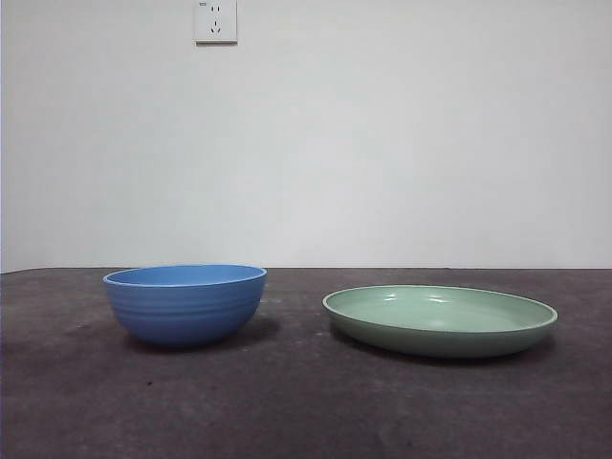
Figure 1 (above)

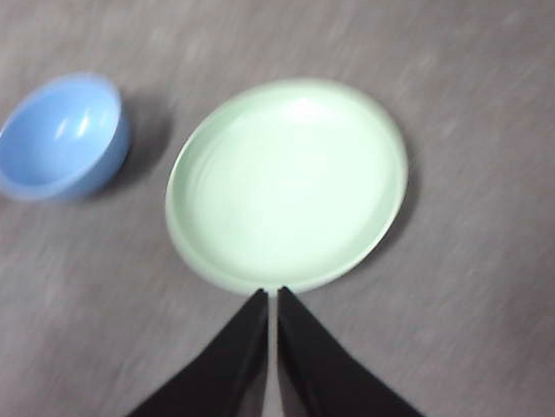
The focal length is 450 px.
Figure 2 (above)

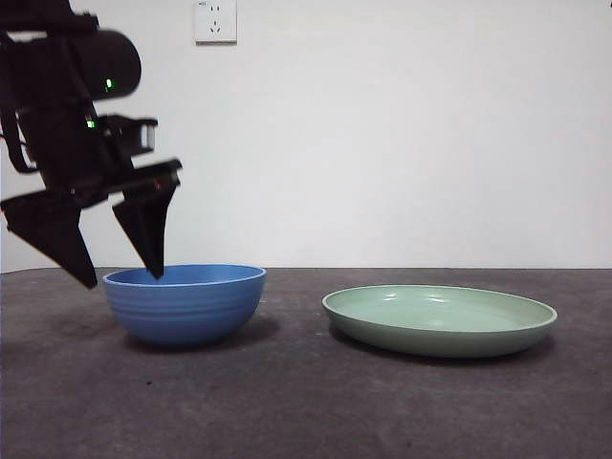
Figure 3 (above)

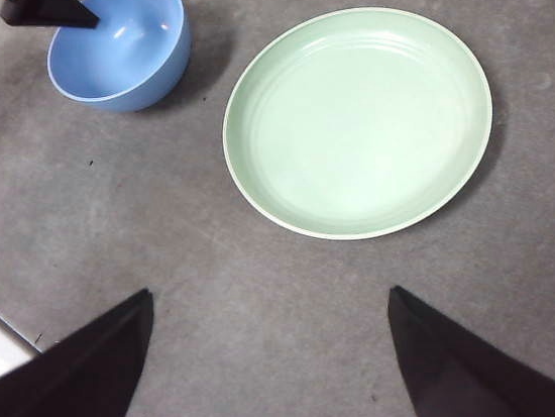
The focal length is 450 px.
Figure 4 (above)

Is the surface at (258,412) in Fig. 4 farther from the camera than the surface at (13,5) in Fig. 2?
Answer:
No
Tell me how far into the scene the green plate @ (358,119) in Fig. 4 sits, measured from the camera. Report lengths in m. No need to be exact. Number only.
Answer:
0.36
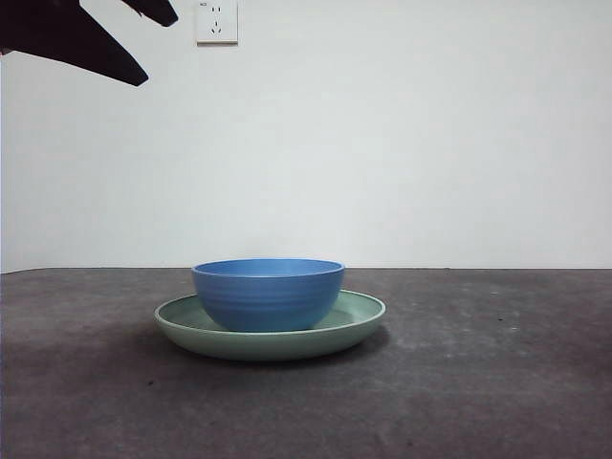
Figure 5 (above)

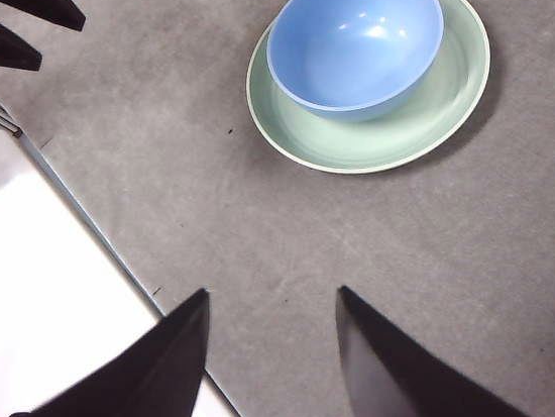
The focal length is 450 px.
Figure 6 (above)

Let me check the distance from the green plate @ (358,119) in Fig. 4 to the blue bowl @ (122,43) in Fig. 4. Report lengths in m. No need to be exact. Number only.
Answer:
0.25
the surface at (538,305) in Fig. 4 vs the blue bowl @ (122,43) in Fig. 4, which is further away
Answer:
blue bowl @ (122,43) in Fig. 4
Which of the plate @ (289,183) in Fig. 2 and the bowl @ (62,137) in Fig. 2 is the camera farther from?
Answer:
bowl
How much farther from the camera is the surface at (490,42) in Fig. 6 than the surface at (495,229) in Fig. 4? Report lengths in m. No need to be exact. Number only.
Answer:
0.07
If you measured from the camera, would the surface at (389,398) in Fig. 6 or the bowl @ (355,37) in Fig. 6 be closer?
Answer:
surface at (389,398) in Fig. 6
